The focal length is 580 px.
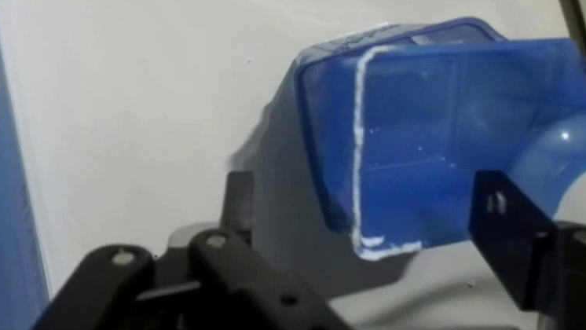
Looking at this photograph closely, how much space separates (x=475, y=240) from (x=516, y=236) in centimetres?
2.7

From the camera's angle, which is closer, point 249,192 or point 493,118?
point 249,192

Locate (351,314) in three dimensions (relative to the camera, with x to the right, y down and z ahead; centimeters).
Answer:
(2.9, 7.5, 29.7)

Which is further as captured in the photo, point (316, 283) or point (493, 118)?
point (316, 283)

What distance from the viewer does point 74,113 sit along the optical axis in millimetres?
241

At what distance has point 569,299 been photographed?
9.9cm

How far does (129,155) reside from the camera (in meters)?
0.25

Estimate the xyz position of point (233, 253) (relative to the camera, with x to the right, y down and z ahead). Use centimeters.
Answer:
(-1.2, 1.8, 11.8)

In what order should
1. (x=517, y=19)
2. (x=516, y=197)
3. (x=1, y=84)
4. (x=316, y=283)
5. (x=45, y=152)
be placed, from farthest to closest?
(x=316, y=283), (x=517, y=19), (x=45, y=152), (x=1, y=84), (x=516, y=197)

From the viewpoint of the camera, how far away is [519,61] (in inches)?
6.79

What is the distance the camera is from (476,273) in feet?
1.00

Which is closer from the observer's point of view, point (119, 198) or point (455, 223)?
point (455, 223)

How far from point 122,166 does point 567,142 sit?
0.17 metres

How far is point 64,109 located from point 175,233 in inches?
2.93

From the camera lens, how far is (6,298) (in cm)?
20.0

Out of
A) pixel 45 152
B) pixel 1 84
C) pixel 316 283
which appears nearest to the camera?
pixel 1 84

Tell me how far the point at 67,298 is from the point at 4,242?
0.388 feet

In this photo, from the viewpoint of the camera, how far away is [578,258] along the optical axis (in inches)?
4.61

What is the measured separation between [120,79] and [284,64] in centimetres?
7.1

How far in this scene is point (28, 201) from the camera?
0.24 m

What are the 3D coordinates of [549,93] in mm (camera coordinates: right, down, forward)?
(77, -22, 177)

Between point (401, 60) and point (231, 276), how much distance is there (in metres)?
0.09

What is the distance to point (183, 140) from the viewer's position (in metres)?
0.25
